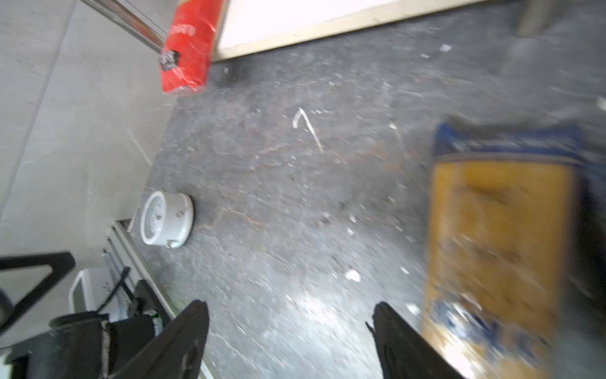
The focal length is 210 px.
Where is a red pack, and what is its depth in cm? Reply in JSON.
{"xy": [188, 44], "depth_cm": 27.3}
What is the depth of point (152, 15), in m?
0.47
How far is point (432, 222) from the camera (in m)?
0.16
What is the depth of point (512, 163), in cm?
13.4
